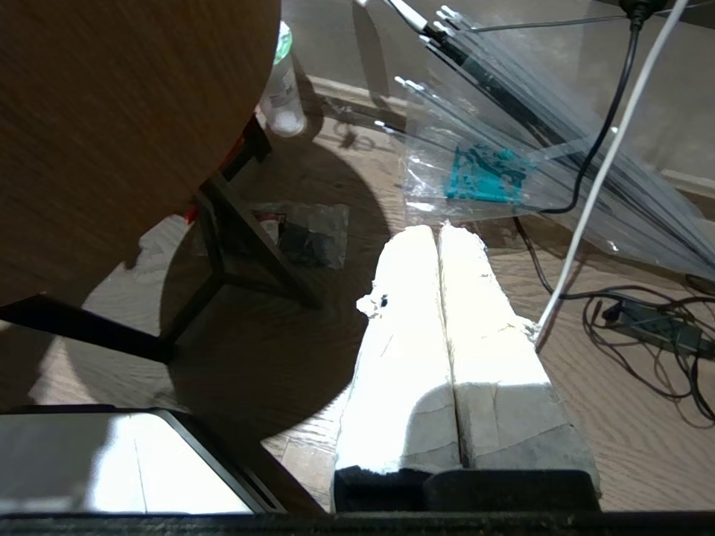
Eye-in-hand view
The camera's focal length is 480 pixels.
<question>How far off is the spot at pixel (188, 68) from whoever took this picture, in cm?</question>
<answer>About 23.3 cm</answer>
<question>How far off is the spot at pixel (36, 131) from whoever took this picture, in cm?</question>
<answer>About 19.5 cm</answer>
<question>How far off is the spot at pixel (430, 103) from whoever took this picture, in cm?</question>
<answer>About 57.1 cm</answer>
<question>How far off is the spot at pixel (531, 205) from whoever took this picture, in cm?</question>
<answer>About 58.8 cm</answer>
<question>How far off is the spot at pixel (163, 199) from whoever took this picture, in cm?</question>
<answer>About 26.9 cm</answer>
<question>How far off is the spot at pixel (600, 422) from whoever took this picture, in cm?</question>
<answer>About 62.4 cm</answer>
